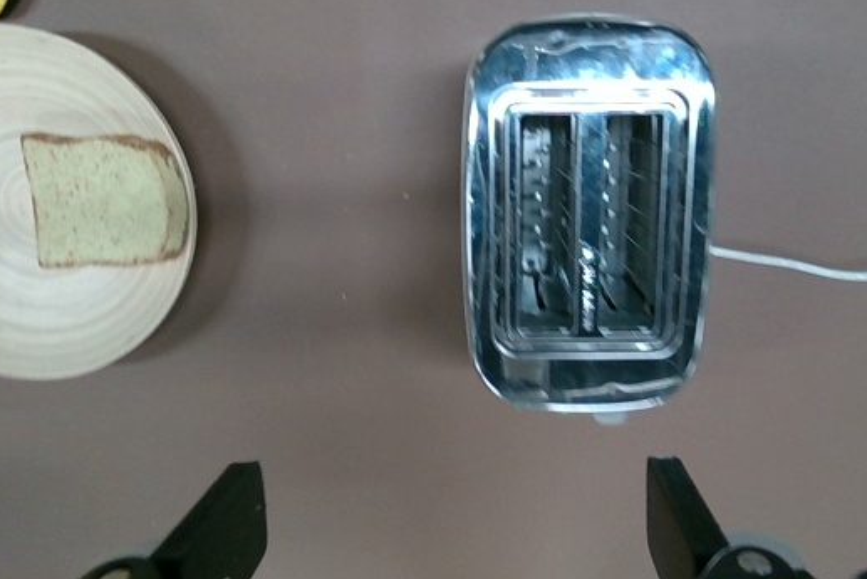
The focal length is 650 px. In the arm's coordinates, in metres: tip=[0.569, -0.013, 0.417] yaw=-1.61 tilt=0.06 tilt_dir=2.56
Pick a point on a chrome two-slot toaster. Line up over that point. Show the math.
Chrome two-slot toaster: pixel (592, 232)
Where the gripper would land: (489, 265)
Error right in the picture ≈ 0.063 m
Error up in the picture ≈ 0.020 m
Picture right, in the arm's axes = (cos(yaw), sin(yaw)) = (cos(-1.61), sin(-1.61)) = (-0.039, -0.999)
Picture up, in the arm's axes = (-sin(yaw), cos(yaw)) = (0.999, -0.039)
Move = error right × picture right + error up × picture up = 0.063 × (-0.039, -0.999) + 0.020 × (0.999, -0.039) = (0.018, -0.064) m
New position = tip + move = (0.569, -0.013) + (0.018, -0.064) = (0.587, -0.077) m
Length of the move = √(0.018² + (-0.064)²) = 0.066 m
Already lined up (within 0.02 m)? 0.066 ≥ 0.02, so no
